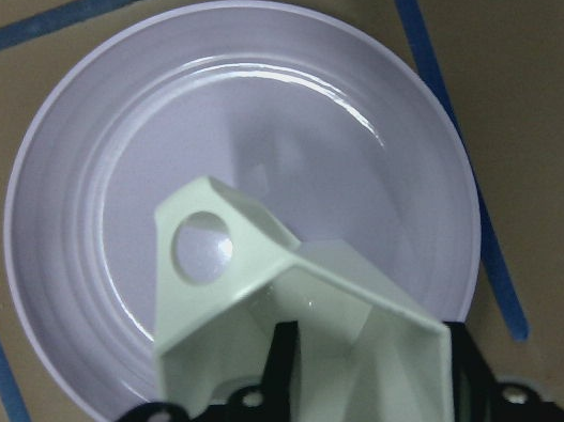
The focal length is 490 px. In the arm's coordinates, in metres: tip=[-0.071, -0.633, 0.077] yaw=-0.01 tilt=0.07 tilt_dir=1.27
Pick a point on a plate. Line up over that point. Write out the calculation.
Plate: pixel (271, 98)
Where the gripper would land: (359, 281)
Error right in the image ≈ -0.040 m
Error up in the image ≈ 0.087 m
Image right, in the arm's axes = (cos(yaw), sin(yaw)) = (cos(-0.01), sin(-0.01)) = (1.000, -0.010)
Image up, in the arm's axes = (-sin(yaw), cos(yaw)) = (0.010, 1.000)
Move = error right × image right + error up × image up = -0.040 × (1.000, -0.010) + 0.087 × (0.010, 1.000) = (-0.039, 0.087) m
New position = tip + move = (-0.071, -0.633) + (-0.039, 0.087) = (-0.110, -0.546) m
Length of the move = √((-0.039)² + 0.087²) = 0.095 m
Lined up to begin with (within 0.02 m)? 0.095 ≥ 0.02, so no
